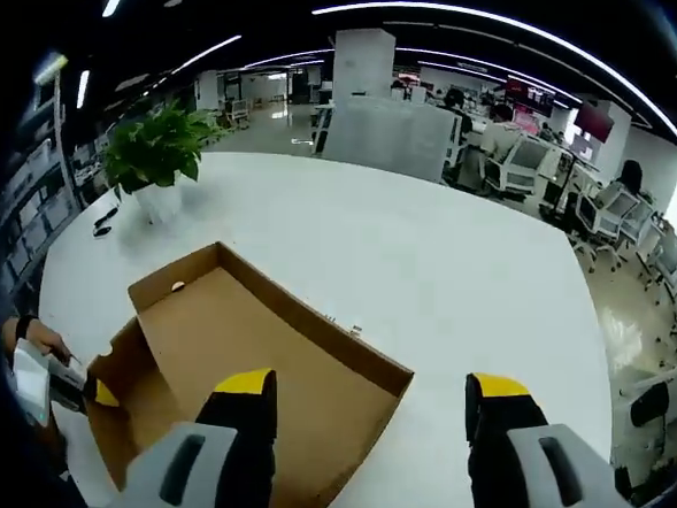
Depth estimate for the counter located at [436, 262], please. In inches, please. The counter located at [436, 262] sits about 16.7 in away.
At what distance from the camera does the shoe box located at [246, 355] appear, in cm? The shoe box located at [246, 355] sits about 21.5 cm away.
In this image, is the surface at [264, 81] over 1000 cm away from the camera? No.
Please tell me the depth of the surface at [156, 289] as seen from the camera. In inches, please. 9.8 in, roughly.
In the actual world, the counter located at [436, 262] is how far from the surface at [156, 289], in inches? Roughly 17.9 in in a straight line.
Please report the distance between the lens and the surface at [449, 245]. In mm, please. Close to 464 mm.
